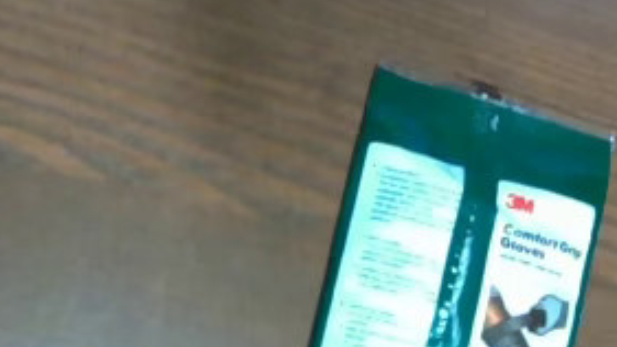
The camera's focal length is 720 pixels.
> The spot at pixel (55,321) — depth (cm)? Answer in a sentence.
The camera is separated from the spot at pixel (55,321) by 33.1 cm.
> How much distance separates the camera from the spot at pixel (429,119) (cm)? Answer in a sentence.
The spot at pixel (429,119) appears at a camera distance of 36.9 cm.
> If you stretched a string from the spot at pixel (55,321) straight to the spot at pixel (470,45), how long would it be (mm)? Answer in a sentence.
In the real scene, the spot at pixel (55,321) and the spot at pixel (470,45) are separated by 251 mm, point to point.
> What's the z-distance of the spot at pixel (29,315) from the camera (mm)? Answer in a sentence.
The spot at pixel (29,315) sits 330 mm from the camera.
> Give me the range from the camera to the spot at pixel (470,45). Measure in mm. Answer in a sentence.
From the lens, the spot at pixel (470,45) is about 384 mm away.
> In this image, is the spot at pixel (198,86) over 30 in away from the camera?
no
